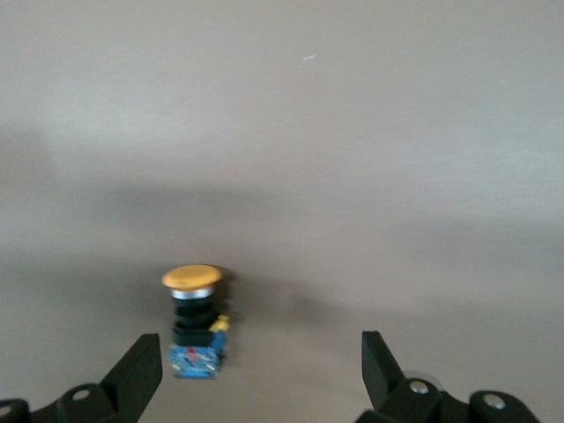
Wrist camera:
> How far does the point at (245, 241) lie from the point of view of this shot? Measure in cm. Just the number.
25.9
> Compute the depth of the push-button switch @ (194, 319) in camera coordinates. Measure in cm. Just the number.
23.7
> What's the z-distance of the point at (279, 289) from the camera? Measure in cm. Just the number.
26.0
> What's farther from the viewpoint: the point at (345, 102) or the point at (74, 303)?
point at (74, 303)
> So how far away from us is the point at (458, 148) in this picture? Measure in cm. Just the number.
23.4
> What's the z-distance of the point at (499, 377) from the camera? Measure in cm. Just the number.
24.6
